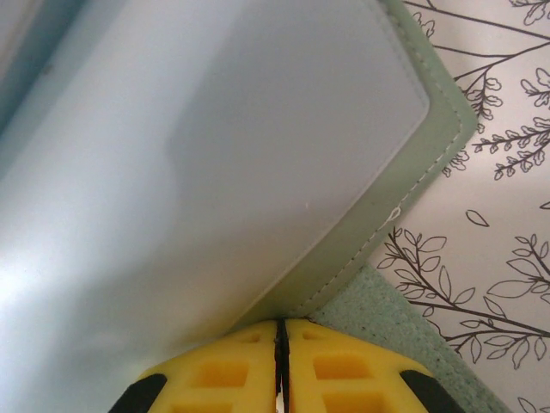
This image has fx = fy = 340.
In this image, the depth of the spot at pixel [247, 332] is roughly 80 mm.
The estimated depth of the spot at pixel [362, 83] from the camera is 83 mm.
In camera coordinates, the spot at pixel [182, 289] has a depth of 91 mm.
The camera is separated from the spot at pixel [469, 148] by 79 mm.
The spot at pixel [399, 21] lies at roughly 81 mm from the camera.
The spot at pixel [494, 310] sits 79 mm from the camera.
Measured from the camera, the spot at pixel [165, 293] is 91 mm away.
